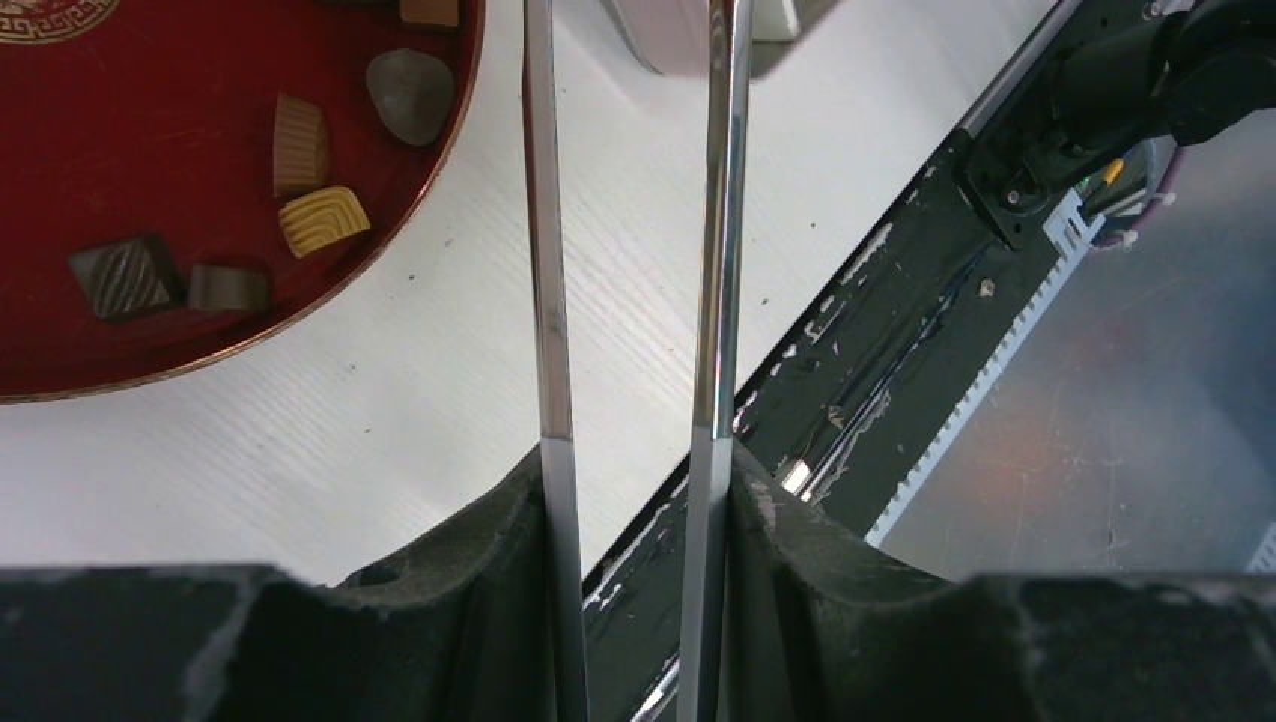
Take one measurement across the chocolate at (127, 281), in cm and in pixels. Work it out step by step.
Actual size ≈ 2.5 cm
Edges: (117, 244), (137, 318)
Apparent size = sqrt((137 - 117)^2 + (318 - 244)^2) = 77 px
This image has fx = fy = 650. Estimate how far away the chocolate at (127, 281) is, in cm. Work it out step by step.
Depth = focal length * actual size / apparent size = 650 * 2.5 / 77 = 21.1 cm
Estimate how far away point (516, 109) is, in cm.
27.9
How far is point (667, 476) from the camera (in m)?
0.323
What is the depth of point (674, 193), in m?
0.310
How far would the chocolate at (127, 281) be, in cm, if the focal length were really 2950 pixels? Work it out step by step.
Depth = focal length * actual size / apparent size = 2950 * 2.5 / 77 = 95.8 cm
